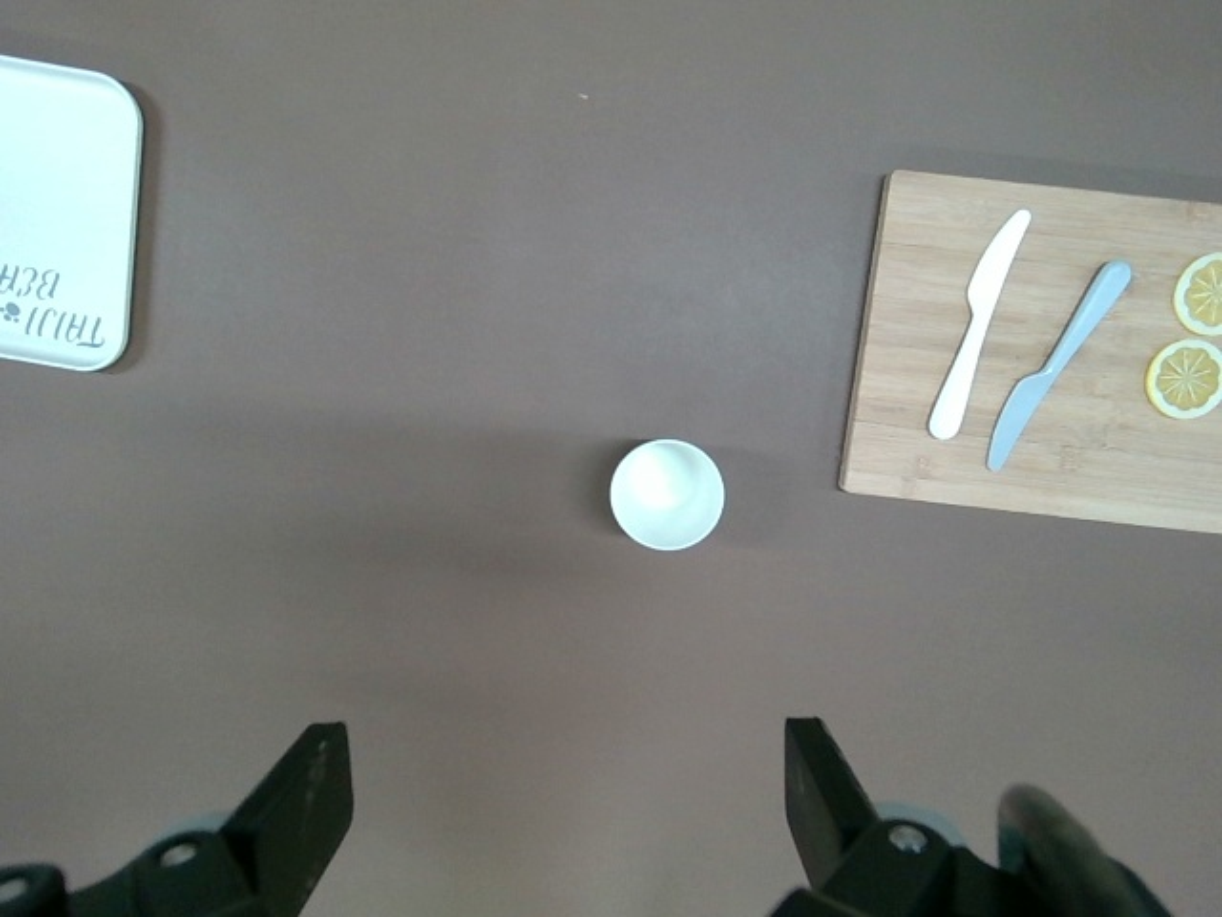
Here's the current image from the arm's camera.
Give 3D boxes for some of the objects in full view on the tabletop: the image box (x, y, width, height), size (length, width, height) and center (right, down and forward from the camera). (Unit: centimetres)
1. small white cup: [609, 439, 117, 111], [7.8, 7.0, 6.5], [4.1, 2.3, 55.0] cm

